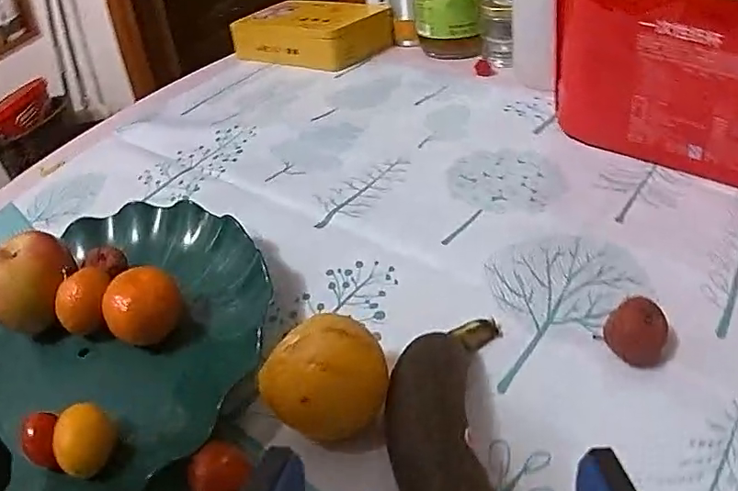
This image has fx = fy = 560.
Roughly how far is the green plate seen at (164,394) from the small red fruit seen at (220,468) in the actual scene? 74 mm.
Roughly how far is the yellow box seen at (301,33) from the round yellow fruit seen at (323,382) in the actual scene? 475 mm.
I need the width of the round yellow fruit seen at (323,382). 52 mm.
Estimate how far from the lens the small red fruit seen at (220,468) is. 214 mm.
Depth comparison between the round yellow fruit seen at (323,382) and the green plate seen at (164,394): which is farther? The green plate.
